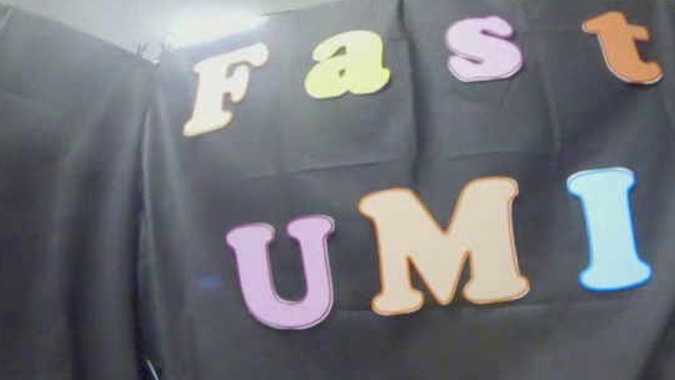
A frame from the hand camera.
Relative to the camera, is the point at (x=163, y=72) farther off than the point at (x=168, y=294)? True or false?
True.
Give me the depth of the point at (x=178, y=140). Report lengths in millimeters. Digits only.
1265
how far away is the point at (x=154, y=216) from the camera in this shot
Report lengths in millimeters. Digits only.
1168
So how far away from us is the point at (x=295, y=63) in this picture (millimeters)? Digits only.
1200
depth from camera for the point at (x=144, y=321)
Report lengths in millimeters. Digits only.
1071
